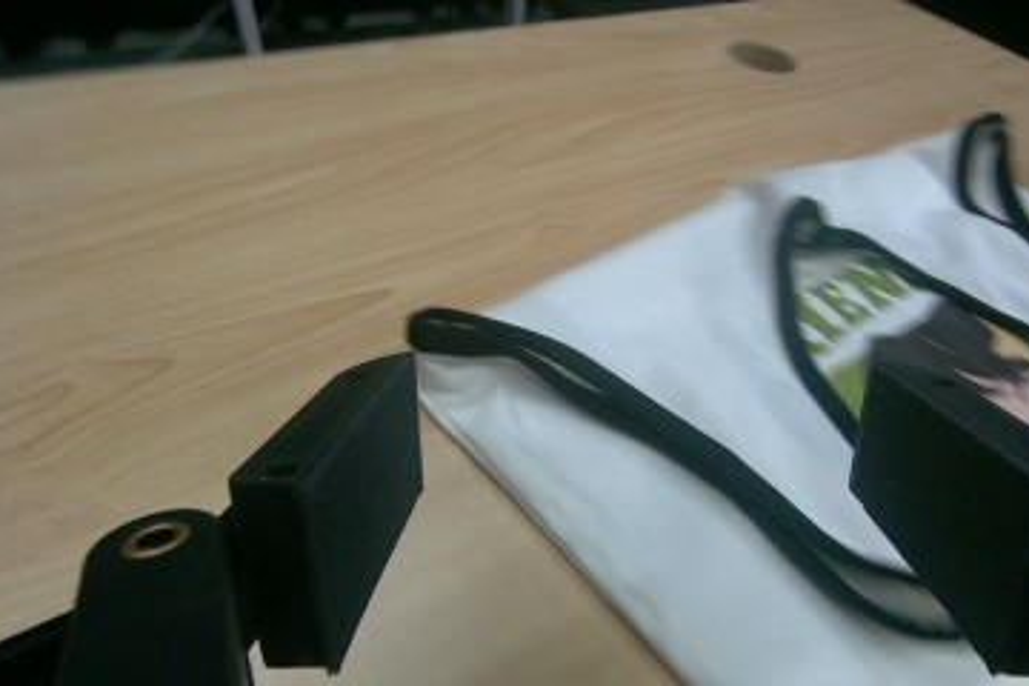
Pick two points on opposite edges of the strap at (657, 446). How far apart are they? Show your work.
Real span ≈ 15.4 cm
Endpoints: (430, 309), (878, 579)
Span in pixels = √((878 - 430)² + (579 - 309)²) = 523 px
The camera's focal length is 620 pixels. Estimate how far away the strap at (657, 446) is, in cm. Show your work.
Distance from the camera = focal length × real span / span in pixels = 620 × 15.4 / 523 = 18.3 cm
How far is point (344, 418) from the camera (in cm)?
7.6
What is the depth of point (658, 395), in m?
0.197
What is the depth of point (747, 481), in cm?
18.1
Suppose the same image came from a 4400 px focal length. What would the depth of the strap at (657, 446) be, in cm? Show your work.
Distance from the camera = focal length × real span / span in pixels = 4400 × 15.4 / 523 = 129.6 cm
